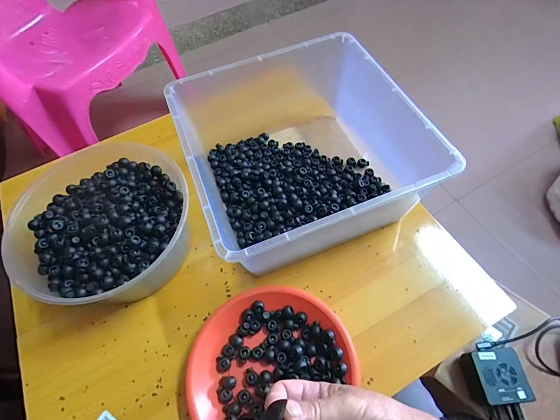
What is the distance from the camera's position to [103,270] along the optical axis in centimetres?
39.8

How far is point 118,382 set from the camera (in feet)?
1.33

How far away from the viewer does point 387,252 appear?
471 mm

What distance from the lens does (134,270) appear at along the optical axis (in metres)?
0.40

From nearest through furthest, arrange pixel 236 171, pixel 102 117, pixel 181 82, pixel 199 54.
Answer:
1. pixel 181 82
2. pixel 236 171
3. pixel 102 117
4. pixel 199 54

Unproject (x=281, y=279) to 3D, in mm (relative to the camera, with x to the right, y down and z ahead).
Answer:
(2, 99, 461)

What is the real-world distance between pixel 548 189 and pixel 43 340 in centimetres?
127.1

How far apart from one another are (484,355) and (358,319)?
25.6 cm

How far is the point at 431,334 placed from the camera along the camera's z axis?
40.6 cm

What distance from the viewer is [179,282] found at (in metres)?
0.46

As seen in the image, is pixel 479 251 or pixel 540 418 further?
pixel 479 251

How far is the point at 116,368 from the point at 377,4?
5.675 feet

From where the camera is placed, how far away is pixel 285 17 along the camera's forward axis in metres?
1.50

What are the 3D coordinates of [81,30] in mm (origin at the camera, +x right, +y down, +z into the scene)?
(-622, -561, 1014)

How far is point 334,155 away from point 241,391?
379mm

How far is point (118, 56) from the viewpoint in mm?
886

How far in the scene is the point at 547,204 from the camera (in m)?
0.96

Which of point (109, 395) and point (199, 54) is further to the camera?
point (199, 54)

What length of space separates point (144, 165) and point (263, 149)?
19.5 cm

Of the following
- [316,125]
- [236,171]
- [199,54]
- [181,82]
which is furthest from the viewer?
[199,54]

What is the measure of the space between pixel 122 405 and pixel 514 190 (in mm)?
1120

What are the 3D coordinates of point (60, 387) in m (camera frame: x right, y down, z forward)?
(-0.274, 0.222, 0.404)

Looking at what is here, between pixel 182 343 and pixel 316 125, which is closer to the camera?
pixel 182 343
